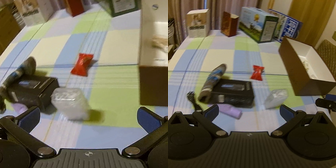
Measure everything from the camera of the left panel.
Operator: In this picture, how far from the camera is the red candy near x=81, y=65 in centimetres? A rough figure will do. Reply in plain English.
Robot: About 39 cm.
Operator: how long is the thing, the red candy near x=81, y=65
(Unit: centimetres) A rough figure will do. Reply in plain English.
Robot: Best guess, 7 cm.
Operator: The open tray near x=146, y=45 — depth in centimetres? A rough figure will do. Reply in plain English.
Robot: The camera is 40 cm from the open tray near x=146, y=45.
